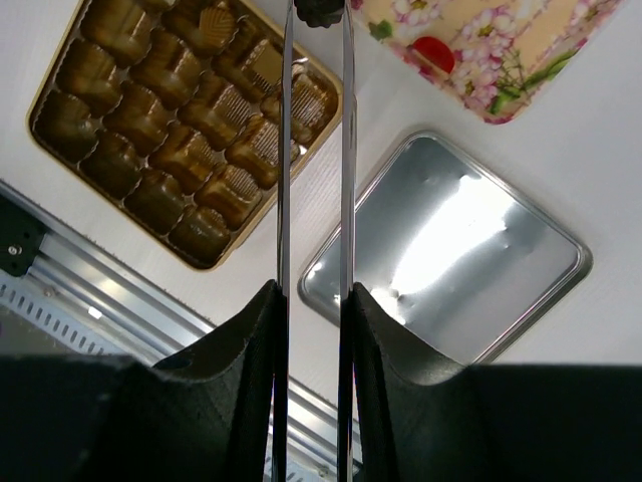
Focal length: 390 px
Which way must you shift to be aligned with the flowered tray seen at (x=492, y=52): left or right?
Right for the flowered tray seen at (x=492, y=52).
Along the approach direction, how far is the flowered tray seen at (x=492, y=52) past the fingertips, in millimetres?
Roughly 200 millimetres ahead of the tips.
